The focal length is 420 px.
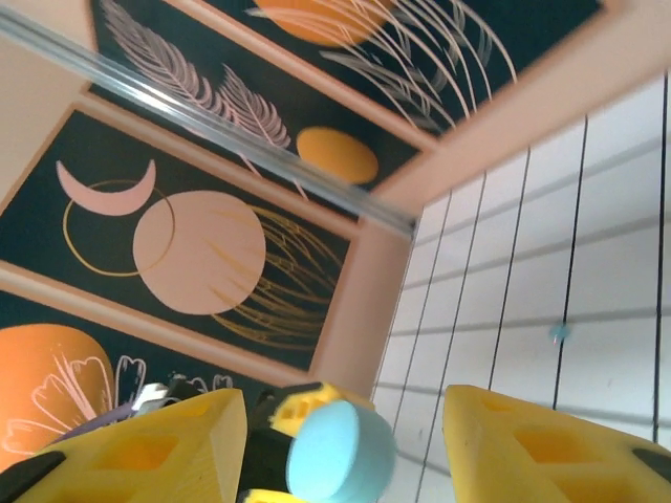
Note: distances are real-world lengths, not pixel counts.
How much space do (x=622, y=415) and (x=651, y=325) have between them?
0.088m

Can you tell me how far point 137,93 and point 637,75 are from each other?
0.835 m

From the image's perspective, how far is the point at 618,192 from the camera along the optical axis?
47.7 centimetres

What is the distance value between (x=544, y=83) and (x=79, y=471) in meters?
0.650

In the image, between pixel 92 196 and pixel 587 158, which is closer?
pixel 587 158

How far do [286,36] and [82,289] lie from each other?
1.795 ft

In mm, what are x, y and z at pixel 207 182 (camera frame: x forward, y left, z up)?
(850, 263, 150)

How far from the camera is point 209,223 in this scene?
2.737 ft

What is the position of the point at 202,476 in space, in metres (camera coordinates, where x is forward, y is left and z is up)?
(0.067, 0.022, -0.036)

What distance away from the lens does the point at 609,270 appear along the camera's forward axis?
0.446m

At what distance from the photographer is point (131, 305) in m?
0.744

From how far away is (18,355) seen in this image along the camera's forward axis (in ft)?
2.177

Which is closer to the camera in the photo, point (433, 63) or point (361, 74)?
point (433, 63)

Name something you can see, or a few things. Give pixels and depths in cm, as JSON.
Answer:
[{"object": "earbuds", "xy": [559, 333], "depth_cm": 46.7}]

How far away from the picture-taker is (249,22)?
2.025 feet

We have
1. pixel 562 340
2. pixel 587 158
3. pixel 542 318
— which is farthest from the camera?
pixel 587 158

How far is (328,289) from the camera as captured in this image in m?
0.900

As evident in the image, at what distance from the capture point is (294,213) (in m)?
0.913
